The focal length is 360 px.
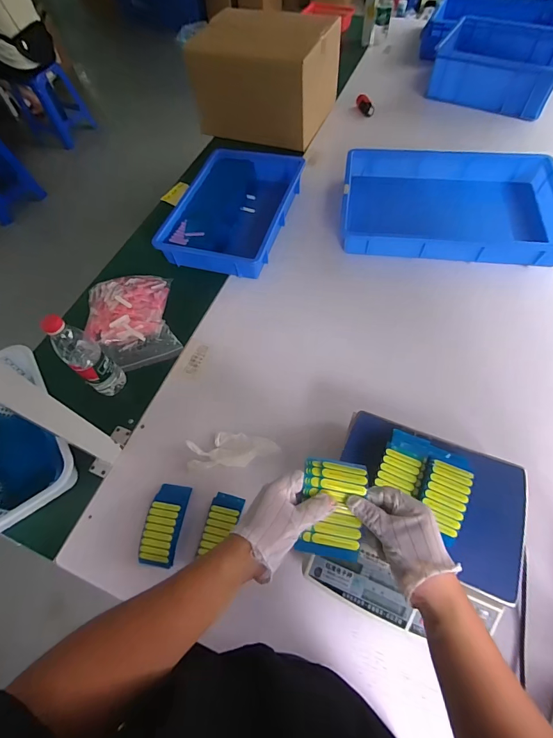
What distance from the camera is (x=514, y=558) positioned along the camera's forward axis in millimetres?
485

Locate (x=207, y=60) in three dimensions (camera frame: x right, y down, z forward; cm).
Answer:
(-20.6, -92.1, 106.8)

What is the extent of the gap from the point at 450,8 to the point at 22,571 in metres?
3.11

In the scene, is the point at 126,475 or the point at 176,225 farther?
the point at 176,225

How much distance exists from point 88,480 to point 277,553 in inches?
19.97

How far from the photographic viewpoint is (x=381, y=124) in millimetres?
1278

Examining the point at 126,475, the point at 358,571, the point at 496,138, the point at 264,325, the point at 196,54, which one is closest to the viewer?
the point at 358,571

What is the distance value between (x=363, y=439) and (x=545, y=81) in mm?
1371

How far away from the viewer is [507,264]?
952 mm

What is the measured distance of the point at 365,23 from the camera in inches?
60.16

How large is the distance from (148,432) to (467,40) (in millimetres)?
1863

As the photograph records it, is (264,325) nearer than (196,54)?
Yes

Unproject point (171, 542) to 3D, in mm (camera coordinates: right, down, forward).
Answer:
(-177, 294, 605)

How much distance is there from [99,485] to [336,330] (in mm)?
662

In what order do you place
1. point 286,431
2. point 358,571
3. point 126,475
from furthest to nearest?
point 286,431
point 126,475
point 358,571

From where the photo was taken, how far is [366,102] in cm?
129.6

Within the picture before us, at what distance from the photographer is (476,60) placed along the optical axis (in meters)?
1.22

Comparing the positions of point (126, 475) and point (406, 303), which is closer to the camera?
point (126, 475)

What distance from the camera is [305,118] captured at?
112.9 centimetres

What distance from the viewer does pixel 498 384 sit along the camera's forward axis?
838 millimetres

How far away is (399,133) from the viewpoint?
1.26m

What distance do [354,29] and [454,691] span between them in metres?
2.26

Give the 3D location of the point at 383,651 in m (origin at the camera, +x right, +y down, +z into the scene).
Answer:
(0.163, 0.431, 0.547)
